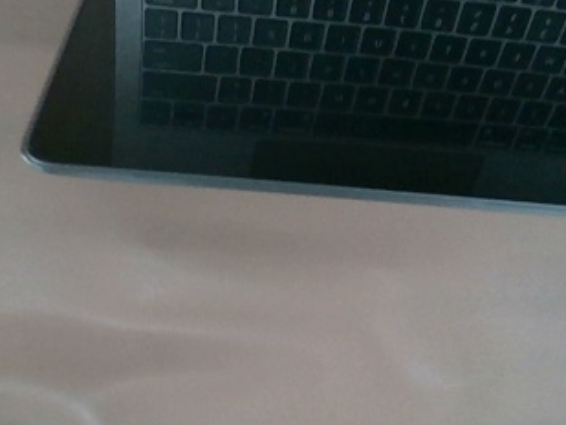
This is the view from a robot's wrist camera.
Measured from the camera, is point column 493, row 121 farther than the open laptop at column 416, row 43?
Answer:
Nope
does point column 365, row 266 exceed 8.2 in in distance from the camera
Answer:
Yep
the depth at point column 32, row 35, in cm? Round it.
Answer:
36 cm
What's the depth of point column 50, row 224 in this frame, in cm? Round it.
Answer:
44 cm
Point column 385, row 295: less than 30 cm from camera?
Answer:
Nope
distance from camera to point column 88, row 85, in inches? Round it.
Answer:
8 in
